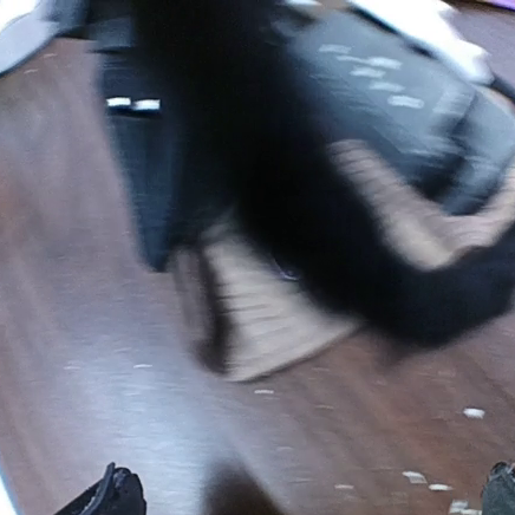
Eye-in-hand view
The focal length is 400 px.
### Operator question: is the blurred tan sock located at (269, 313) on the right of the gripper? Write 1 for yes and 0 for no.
0

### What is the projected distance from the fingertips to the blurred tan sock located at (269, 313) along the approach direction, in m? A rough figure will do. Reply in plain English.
Still 0.07m.

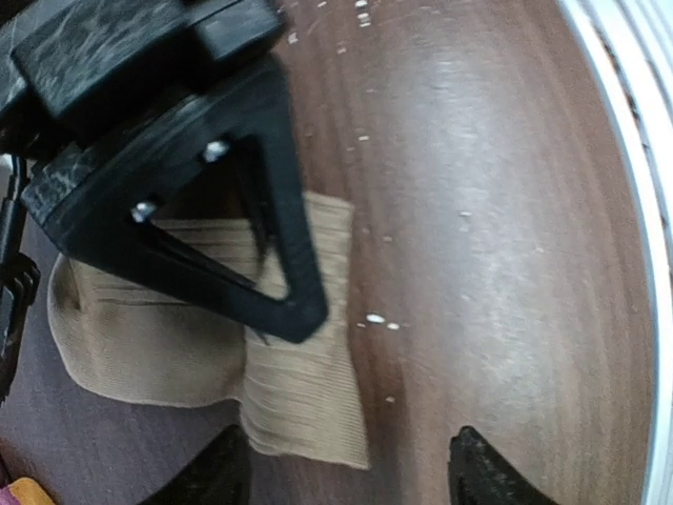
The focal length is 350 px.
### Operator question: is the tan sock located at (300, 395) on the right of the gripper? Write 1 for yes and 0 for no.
0

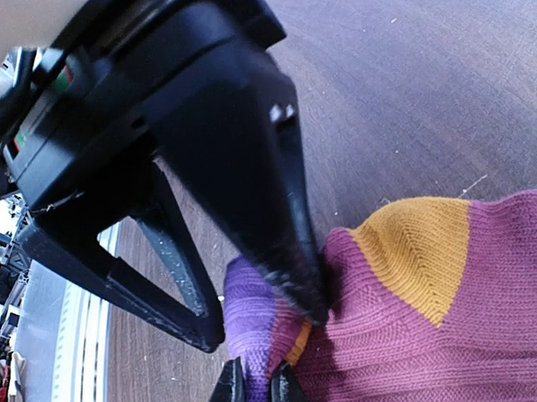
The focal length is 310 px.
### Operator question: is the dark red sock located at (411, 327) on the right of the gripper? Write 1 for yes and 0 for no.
1

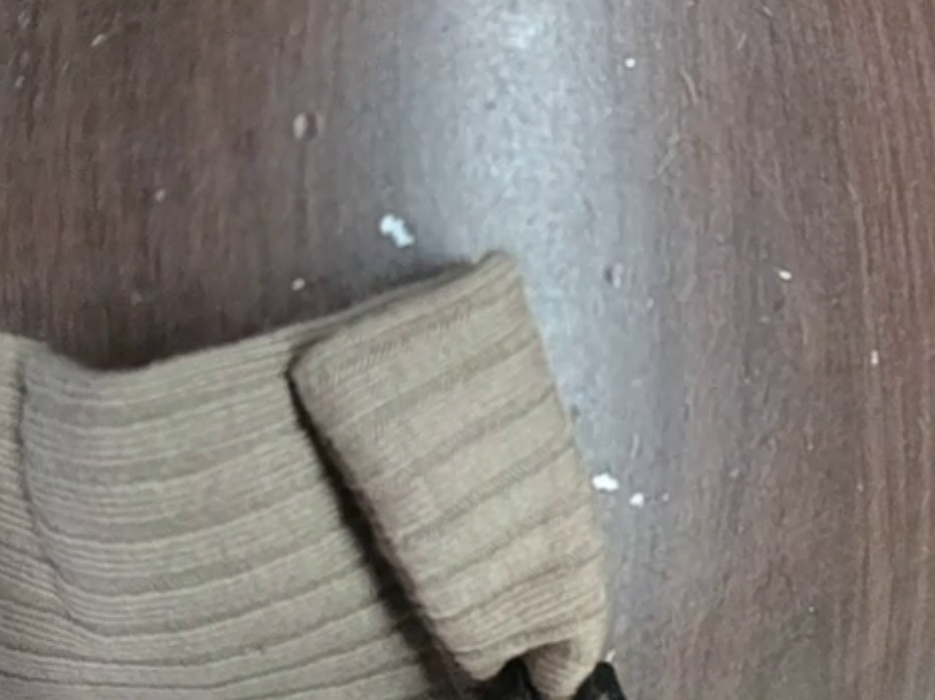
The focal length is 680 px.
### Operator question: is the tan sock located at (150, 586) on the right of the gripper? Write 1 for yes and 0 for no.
0

